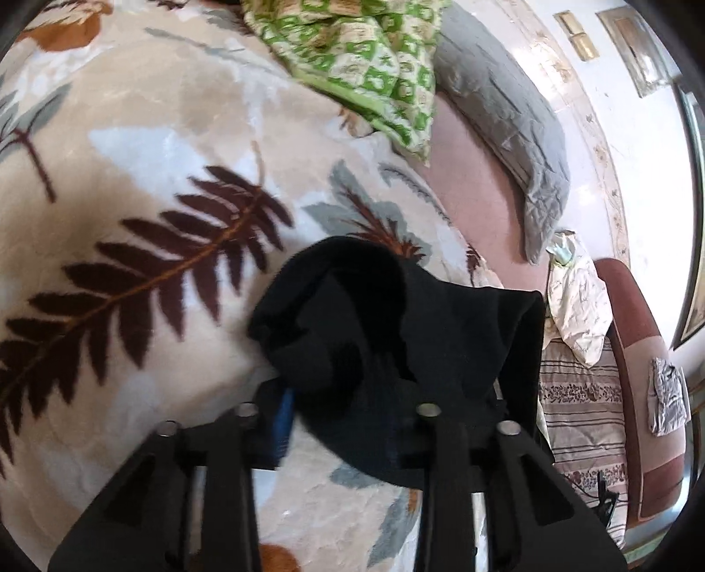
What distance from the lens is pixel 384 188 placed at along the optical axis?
0.285 meters

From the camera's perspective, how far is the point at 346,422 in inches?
4.36

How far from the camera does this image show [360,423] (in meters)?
0.112

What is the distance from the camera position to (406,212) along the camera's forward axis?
302mm

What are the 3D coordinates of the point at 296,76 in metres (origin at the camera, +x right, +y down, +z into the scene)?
(-0.049, -0.245, 0.242)

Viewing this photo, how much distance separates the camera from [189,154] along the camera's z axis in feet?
0.370

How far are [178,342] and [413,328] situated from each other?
0.347 ft

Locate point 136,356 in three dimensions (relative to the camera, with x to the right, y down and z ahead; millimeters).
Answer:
(-70, 24, 73)

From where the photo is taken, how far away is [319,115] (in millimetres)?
224

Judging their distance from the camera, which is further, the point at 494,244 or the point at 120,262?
the point at 494,244

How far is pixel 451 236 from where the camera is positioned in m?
0.409

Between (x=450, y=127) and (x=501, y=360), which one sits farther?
(x=450, y=127)

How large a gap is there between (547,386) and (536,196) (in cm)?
50.2

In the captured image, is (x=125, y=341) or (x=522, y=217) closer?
(x=125, y=341)

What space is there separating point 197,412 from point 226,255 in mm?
70

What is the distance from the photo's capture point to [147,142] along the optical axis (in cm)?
8.5

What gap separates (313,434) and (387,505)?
7.3 cm

